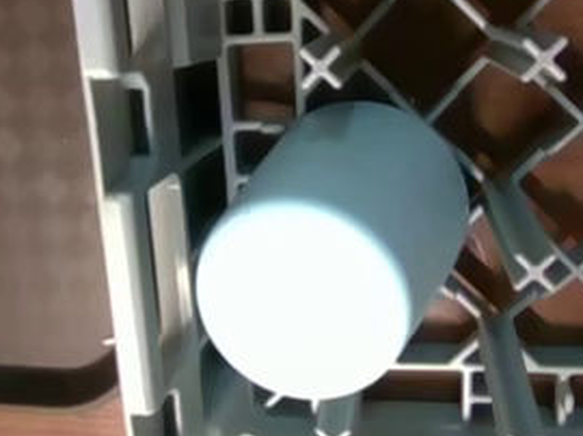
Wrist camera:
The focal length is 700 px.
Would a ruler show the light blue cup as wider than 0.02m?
Yes

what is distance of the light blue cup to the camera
0.168m

